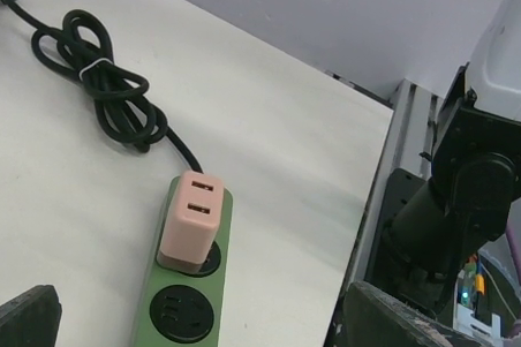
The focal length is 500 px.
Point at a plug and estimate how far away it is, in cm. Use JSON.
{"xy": [192, 223], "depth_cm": 26.2}
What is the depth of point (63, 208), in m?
0.337
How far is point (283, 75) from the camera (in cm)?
54.2
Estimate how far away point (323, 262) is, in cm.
38.1
